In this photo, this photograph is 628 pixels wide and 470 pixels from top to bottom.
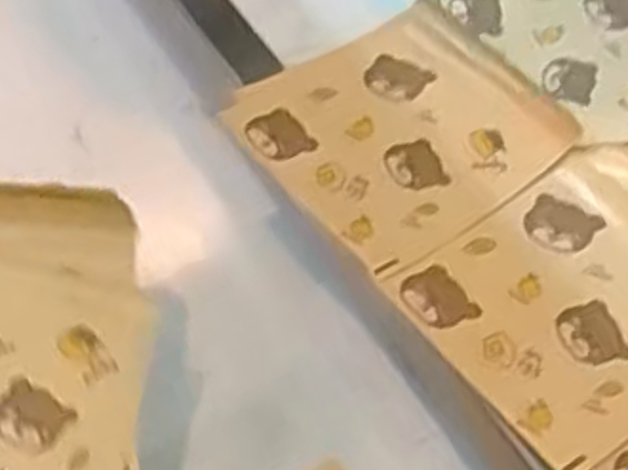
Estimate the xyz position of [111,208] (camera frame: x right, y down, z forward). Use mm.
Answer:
(-105, -14, 571)

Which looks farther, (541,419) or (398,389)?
(398,389)

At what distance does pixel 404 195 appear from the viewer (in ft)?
1.881

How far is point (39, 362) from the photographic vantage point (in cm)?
54.1

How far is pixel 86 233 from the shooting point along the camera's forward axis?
565mm

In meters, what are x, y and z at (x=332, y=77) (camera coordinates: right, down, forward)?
(0.010, -0.091, 0.627)

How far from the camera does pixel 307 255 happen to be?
0.701 metres

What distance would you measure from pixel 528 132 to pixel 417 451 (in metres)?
0.190

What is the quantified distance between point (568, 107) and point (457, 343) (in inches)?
6.73

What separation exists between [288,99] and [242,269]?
0.151m

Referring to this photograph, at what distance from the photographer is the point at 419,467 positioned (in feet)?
2.022

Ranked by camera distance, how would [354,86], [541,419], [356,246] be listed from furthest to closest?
[354,86]
[356,246]
[541,419]

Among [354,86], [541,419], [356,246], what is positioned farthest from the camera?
[354,86]

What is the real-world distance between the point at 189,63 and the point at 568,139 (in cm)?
33.6

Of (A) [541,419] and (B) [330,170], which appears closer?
(A) [541,419]

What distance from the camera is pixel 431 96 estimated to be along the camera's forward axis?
2.041 ft

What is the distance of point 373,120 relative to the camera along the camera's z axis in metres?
0.609

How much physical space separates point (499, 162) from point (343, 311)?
0.470 ft

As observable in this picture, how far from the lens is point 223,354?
681mm

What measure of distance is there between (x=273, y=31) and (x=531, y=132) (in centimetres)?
16.4

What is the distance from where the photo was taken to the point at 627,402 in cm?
49.8

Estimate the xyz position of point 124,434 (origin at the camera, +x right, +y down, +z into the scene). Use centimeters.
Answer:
(-9.2, 9.7, 53.9)

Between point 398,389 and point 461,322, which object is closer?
point 461,322
